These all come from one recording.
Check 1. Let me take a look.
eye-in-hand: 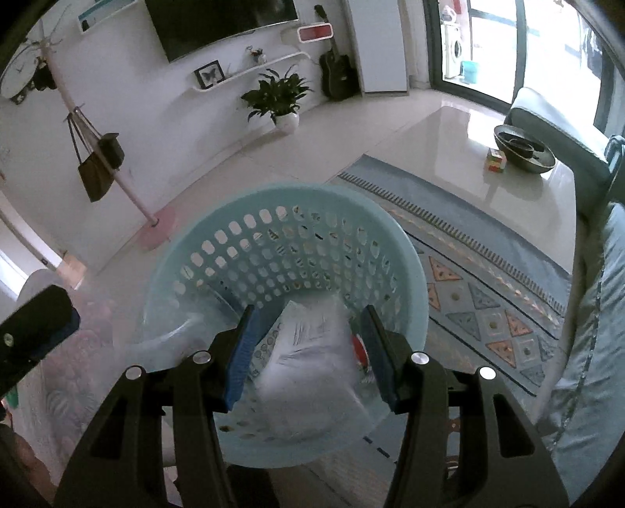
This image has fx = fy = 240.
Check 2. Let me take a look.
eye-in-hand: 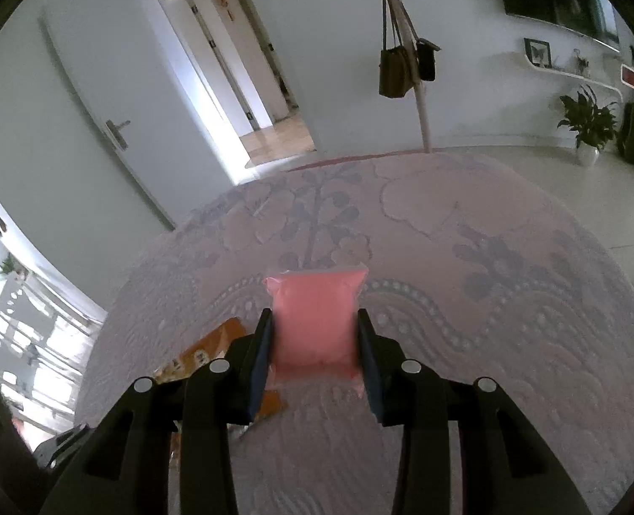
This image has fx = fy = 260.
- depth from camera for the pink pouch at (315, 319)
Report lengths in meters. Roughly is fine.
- 0.11 m or so.
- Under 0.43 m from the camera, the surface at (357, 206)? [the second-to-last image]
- yes
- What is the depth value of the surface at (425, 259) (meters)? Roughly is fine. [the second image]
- It's roughly 0.16 m from the lens.
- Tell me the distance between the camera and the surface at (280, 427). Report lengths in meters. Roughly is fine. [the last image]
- It's roughly 0.13 m from the lens.
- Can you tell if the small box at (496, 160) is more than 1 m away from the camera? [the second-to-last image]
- no
